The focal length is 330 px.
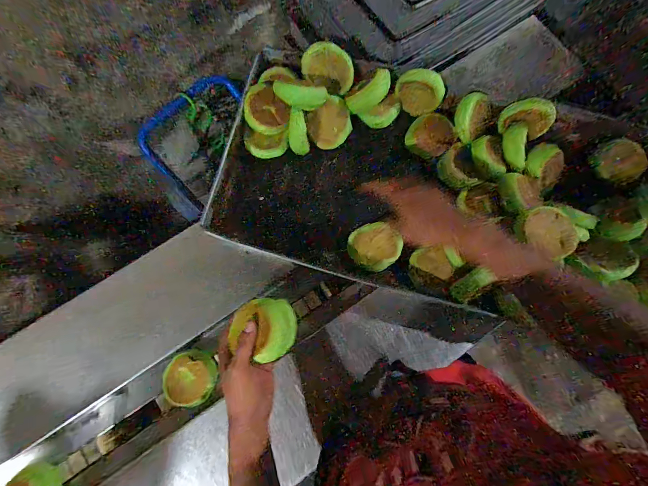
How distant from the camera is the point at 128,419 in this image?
563 millimetres

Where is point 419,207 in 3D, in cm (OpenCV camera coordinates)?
(17.1, -6.3, 58.8)

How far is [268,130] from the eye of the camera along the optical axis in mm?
599

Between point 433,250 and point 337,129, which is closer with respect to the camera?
point 433,250

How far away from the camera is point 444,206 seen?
0.582m

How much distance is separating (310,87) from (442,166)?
0.908 ft

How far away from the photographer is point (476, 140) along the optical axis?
577 millimetres

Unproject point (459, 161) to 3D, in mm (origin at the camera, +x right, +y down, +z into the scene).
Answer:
(240, -144, 583)

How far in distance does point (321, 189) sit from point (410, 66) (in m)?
0.273

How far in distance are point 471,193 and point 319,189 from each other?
266mm

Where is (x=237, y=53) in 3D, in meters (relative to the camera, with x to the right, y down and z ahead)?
(-0.148, -0.326, 0.564)

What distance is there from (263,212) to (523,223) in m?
0.424

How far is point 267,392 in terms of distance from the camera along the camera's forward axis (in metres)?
0.435

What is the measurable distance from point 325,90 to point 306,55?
0.210ft

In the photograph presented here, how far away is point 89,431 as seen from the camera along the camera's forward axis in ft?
1.790

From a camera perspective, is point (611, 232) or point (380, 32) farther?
point (380, 32)

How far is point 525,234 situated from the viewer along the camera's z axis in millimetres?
505

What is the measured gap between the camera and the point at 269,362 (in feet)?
1.430

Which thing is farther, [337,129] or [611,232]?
[337,129]

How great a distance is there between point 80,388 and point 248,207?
1.358 ft

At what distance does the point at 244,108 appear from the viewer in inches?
22.52
